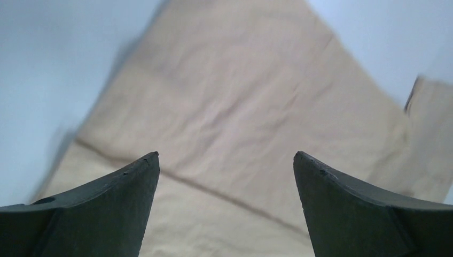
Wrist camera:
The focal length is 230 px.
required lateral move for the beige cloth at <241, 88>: right
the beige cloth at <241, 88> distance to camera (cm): 26.6
